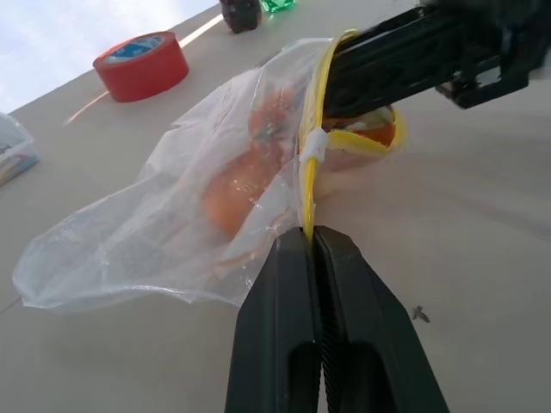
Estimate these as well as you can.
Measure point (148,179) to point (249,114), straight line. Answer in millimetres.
Roughly 94 mm.
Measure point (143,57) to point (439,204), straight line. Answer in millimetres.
Roughly 366 mm.
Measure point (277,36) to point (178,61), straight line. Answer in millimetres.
Roughly 140 mm.
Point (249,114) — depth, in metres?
Roughly 0.163 m.
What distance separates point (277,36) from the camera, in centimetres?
Roughly 46.4 cm.
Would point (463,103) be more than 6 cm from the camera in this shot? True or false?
True.
